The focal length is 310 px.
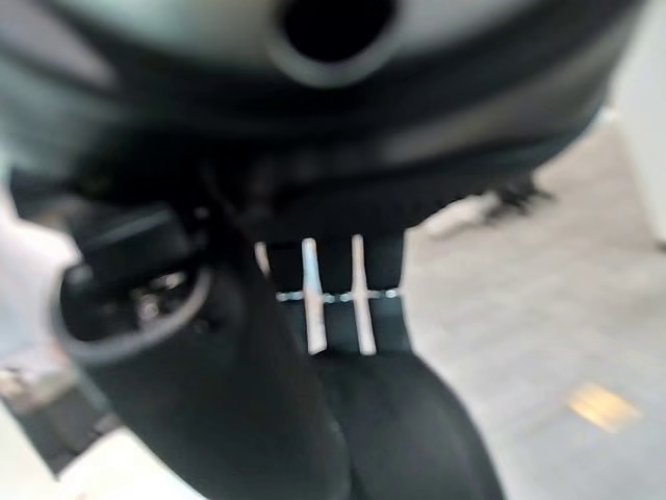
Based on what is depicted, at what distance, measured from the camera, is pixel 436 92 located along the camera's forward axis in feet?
0.16

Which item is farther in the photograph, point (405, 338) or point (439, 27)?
point (405, 338)

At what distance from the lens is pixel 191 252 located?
0.06 meters

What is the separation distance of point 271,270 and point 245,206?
0.193ft

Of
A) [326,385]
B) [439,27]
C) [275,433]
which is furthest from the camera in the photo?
[326,385]

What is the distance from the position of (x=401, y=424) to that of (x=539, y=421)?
1058mm

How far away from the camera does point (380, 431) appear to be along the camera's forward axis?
0.288 ft

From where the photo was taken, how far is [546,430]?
85.7 centimetres

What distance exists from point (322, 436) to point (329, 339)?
47mm

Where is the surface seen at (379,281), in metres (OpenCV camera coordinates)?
(0.018, 0.008, 0.123)

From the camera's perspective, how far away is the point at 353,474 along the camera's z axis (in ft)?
0.26

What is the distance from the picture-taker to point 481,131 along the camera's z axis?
2.11 inches

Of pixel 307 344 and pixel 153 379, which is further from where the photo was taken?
pixel 307 344

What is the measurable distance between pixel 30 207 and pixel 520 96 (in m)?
0.08

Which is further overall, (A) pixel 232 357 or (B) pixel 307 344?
(B) pixel 307 344

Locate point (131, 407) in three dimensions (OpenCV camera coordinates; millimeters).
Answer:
(-34, 25, 54)

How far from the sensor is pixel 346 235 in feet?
0.26

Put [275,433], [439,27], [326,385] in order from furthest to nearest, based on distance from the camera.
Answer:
[326,385] > [275,433] > [439,27]

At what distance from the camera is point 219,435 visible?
60 millimetres

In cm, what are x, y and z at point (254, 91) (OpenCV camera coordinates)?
(-1.1, -2.4, 4.4)

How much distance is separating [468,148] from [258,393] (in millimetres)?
60

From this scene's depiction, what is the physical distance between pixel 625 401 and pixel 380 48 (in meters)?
1.18

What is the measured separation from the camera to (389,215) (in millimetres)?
73
